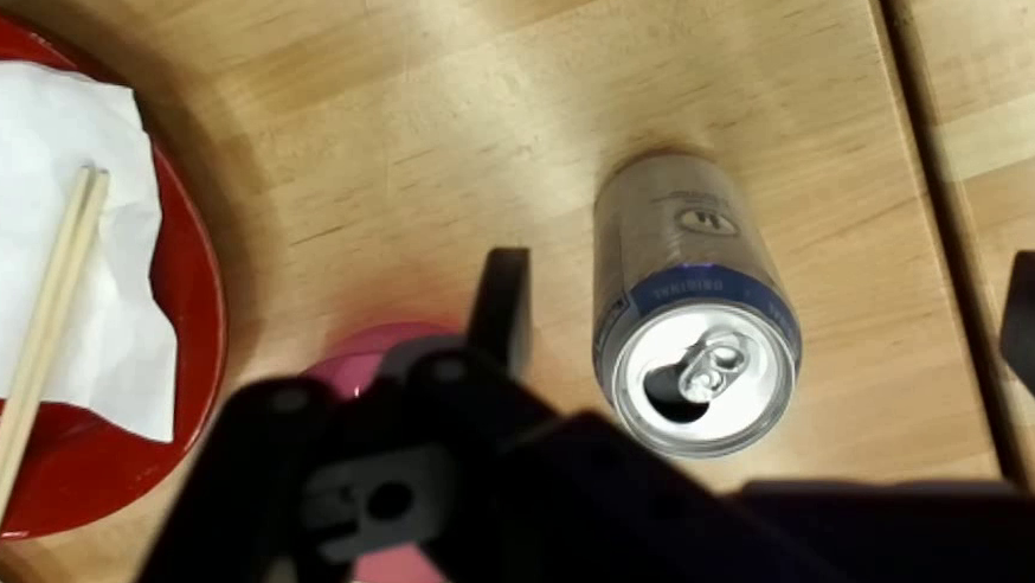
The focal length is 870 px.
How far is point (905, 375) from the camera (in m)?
0.393
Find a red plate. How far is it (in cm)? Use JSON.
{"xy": [193, 281], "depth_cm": 35.1}
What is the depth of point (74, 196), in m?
0.338
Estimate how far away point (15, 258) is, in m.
0.362
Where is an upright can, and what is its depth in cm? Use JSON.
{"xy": [674, 241], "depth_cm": 27.7}
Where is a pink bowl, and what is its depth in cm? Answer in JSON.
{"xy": [352, 366], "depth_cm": 38.2}
